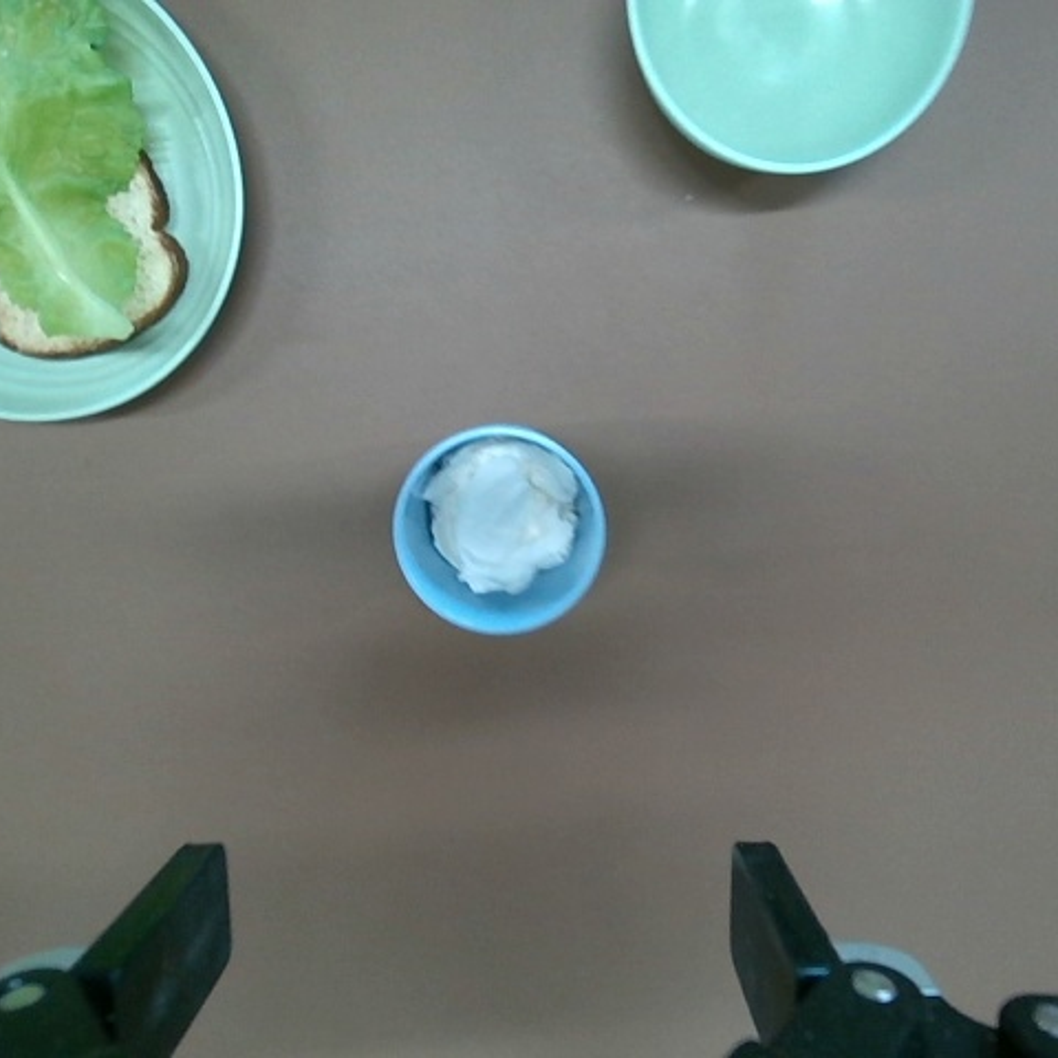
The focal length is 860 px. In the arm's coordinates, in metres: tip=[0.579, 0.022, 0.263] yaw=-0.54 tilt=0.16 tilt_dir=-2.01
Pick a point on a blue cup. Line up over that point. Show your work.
Blue cup: at (497, 611)
Going straight down, the gripper lands at: (503, 562)
Offset right in the picture: about -0.003 m
Offset up in the picture: about -0.013 m
Picture right, in the arm's axes = (cos(yaw), sin(yaw)) = (cos(-0.54), sin(-0.54)) = (0.858, -0.514)
Picture up, in the arm's axes = (-sin(yaw), cos(yaw)) = (0.514, 0.858)
Move = offset right * picture right + offset up * picture up = -0.003 * (0.858, -0.514) + (-0.013) * (0.514, 0.858) = (-0.009, -0.010) m
New position = tip + move = (0.579, 0.022) + (-0.009, -0.010) = (0.570, 0.012) m
Length of the move = sqrt((-0.009)^2 + (-0.010)^2) = 0.013 m
Already lined up (within 0.02 m)? 0.013 < 0.02, so yes
